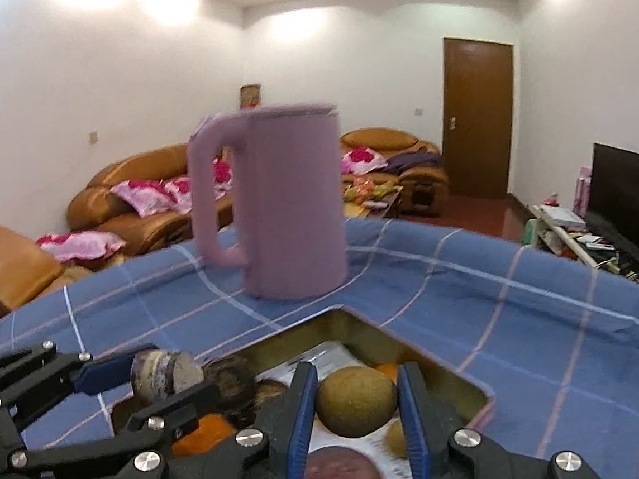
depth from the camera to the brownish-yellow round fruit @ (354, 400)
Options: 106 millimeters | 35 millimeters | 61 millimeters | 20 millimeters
106 millimeters
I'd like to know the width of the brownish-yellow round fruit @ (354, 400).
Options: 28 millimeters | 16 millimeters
28 millimeters
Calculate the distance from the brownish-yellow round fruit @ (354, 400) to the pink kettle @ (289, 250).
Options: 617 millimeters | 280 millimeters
280 millimeters
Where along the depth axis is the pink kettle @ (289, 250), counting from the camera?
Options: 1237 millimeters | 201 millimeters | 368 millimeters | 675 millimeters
368 millimeters
